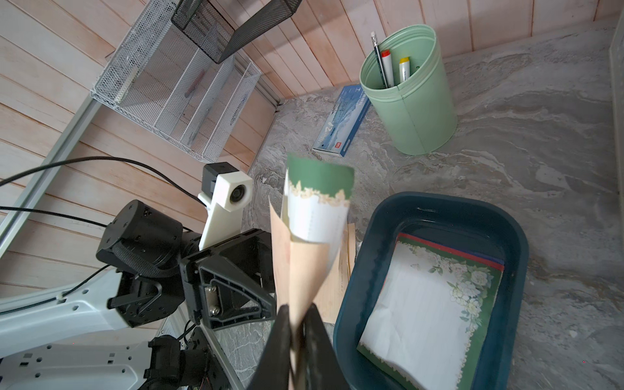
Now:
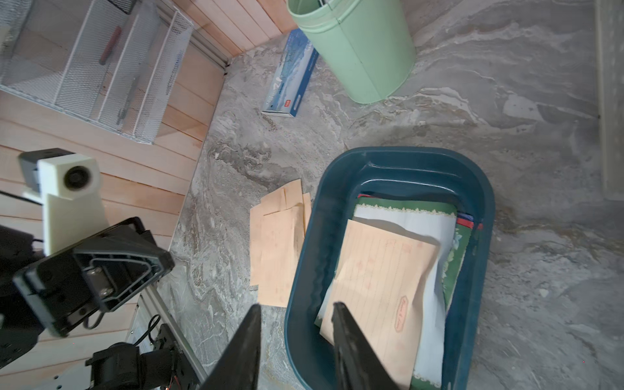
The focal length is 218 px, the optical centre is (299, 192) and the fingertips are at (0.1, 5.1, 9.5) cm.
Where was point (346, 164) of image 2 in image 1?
[395, 205]
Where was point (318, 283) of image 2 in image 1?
[363, 304]
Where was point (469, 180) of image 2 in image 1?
[506, 231]
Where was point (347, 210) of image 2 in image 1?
[391, 243]
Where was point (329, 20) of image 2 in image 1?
[395, 96]
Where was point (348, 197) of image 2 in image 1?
[393, 232]
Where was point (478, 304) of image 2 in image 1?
[513, 338]
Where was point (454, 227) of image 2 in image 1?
[486, 269]
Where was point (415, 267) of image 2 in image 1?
[454, 300]
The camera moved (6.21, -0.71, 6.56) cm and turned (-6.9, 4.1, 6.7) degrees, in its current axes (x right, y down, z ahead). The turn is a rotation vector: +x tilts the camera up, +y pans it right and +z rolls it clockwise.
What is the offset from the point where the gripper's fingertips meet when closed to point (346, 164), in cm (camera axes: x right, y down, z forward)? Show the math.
In image 1: (395, 205)
Lens distortion: small
Corrected for the turn = (395, 205) rotated by (6.9, -4.1, -6.7) degrees = (377, 169)
Disparity in x = 377 - 346 = 31 px
Pixels from centre = 377 - 299 = 78 px
Depth = (focal length * move right - pixels from centre * move ahead) / disparity = (218 * 6.21 - 78 * 6.56) / 31 = (1353.78 - 511.68) / 31 = 842.1 / 31 = 27.2 cm
Right of the camera ≈ 5.8 cm
Down from the camera ≈ -3.2 cm
Offset = (right, down, depth) - fingertips = (5.8, -3.2, 27.2) - (0.1, 5.1, 9.5) = (5.7, -8.3, 17.7) cm
Would the fingertips close on that exact spot? no
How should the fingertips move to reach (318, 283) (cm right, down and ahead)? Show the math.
In image 1: (363, 304)
Lens distortion: small
Corrected for the turn = (363, 304) rotated by (6.9, -4.1, -6.7) degrees = (354, 264)
Disparity in x = 354 - 318 = 36 px
Pixels from centre = 354 - 299 = 55 px
Depth = (focal length * move right - pixels from centre * move ahead) / disparity = (218 * 6.21 - 55 * 6.56) / 36 = (1353.78 - 360.8) / 36 = 992.98 / 36 = 27.6 cm
Right of the camera ≈ 2.4 cm
Down from the camera ≈ 10.7 cm
Offset = (right, down, depth) - fingertips = (2.4, 10.7, 27.6) - (0.1, 5.1, 9.5) = (2.3, 5.6, 18.1) cm
Would the fingertips close on that exact spot? no
